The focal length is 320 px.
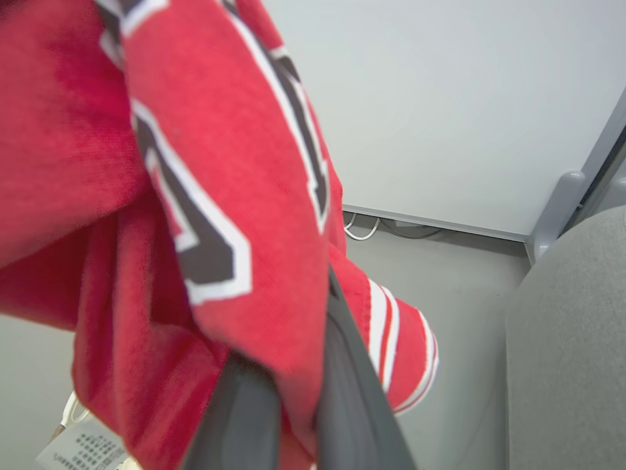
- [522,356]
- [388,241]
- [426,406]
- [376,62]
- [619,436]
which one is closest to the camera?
[619,436]

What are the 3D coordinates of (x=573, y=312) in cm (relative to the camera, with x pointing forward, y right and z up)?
(31.8, 26.0, -7.7)

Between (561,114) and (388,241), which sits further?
(388,241)

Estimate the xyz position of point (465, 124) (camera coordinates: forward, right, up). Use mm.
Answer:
(580, 277, 201)

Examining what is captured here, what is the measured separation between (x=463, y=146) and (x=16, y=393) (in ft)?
3.046

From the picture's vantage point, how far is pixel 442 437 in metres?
0.474

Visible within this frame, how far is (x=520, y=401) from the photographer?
14.19 inches

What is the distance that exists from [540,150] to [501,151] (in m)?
0.062

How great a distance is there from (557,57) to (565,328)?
1.351ft

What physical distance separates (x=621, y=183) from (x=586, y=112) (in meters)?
0.155

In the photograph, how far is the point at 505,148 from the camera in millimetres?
586

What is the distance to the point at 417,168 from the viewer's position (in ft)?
2.176

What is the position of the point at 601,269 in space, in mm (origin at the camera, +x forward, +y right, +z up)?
(312, 284, -34)

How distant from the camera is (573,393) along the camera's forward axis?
275 millimetres

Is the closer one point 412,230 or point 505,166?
point 505,166

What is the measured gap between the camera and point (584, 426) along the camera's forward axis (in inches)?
9.81

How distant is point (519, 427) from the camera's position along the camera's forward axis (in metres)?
0.345

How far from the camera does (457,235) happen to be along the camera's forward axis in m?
0.808

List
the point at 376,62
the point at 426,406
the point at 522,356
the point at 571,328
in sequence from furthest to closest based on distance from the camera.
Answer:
the point at 376,62
the point at 426,406
the point at 522,356
the point at 571,328

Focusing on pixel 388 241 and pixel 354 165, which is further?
pixel 388 241

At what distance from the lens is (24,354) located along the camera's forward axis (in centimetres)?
57.5

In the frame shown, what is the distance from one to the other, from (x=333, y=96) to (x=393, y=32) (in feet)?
0.496

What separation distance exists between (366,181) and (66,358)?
70.1 cm
